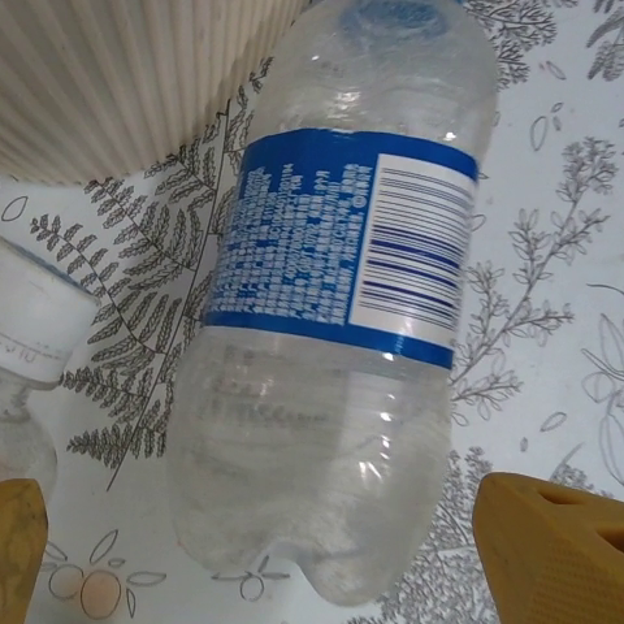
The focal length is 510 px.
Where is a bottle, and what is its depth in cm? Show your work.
Location: (311, 425)
Edge pixels: (214, 273), (458, 312)
Size in pixels = sqrt((458 - 214)^2 + (312 - 273)^2) = 247 px
Actual size ≈ 4.9 cm
Depth = focal length * actual size / size in pixels = 510 * 4.9 / 247 = 10.1 cm
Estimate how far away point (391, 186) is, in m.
0.094
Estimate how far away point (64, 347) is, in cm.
11.1
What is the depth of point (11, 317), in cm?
10.0
